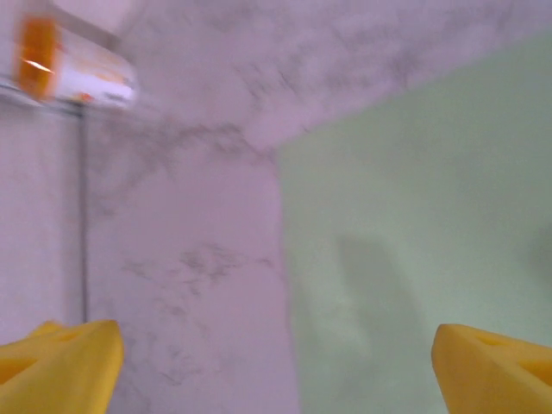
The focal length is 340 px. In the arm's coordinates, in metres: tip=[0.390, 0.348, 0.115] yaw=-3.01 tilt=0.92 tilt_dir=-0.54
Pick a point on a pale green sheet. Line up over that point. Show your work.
Pale green sheet: at (418, 198)
Going straight down, the gripper lands at: (431, 297)
Error right in the picture ≈ -0.005 m
Error up in the picture ≈ 0.049 m
Picture right, in the arm's axes = (cos(yaw), sin(yaw)) = (cos(-3.01), sin(-3.01)) = (-0.991, -0.131)
Picture up, in the arm's axes = (-sin(yaw), cos(yaw)) = (0.131, -0.991)
Move = error right × picture right + error up × picture up = -0.005 × (-0.991, -0.131) + 0.049 × (0.131, -0.991) = (0.011, -0.048) m
Goal = tip + move = (0.390, 0.348) + (0.011, -0.048) = (0.401, 0.300) m
Distance to move = √(0.011² + (-0.048)²) = 0.049 m
Lined up before moving (within 0.02 m)? 0.049 ≥ 0.02, so no
